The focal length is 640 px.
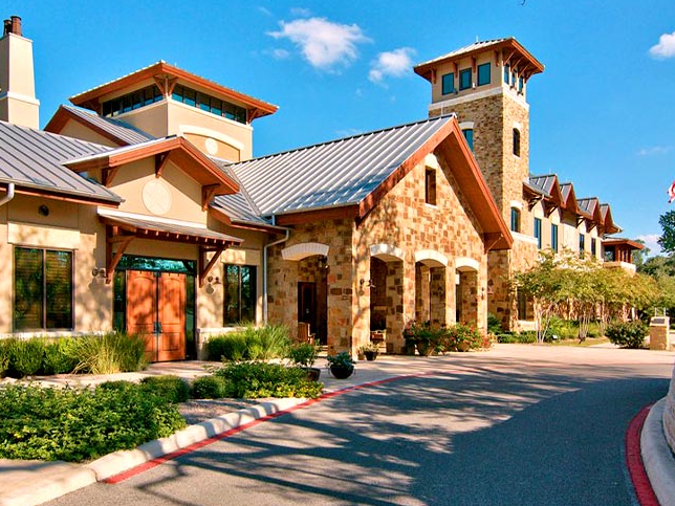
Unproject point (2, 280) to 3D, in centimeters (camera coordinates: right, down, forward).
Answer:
(-680, 55, 1272)

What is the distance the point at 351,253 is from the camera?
1738 centimetres

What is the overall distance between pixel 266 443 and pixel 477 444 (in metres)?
2.62

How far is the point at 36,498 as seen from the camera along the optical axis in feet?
18.0

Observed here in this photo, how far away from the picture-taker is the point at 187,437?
25.6ft

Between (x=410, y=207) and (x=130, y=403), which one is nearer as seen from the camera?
(x=130, y=403)

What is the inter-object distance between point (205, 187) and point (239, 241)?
1926 mm

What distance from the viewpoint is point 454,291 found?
72.9ft

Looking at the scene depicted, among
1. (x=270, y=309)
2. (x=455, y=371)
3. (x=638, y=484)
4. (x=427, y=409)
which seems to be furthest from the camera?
(x=270, y=309)

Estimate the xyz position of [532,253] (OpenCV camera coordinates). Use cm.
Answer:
(1055, 0, 3481)

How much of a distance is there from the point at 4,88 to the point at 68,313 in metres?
8.43

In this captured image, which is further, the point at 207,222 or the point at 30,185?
the point at 207,222

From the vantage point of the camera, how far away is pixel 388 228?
62.0 feet

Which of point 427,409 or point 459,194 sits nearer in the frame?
point 427,409

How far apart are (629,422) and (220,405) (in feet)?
19.9

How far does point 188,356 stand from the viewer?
16887 mm

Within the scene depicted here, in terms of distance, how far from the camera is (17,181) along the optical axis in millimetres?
12295

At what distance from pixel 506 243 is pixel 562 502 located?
64.7 feet

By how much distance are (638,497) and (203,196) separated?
13.7 m

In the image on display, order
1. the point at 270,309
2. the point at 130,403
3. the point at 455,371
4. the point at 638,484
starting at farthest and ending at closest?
the point at 270,309, the point at 455,371, the point at 130,403, the point at 638,484

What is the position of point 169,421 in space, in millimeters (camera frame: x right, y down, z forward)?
(-2086, 2092, 7845)

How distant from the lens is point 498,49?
3181 cm

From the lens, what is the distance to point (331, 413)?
9.88 m
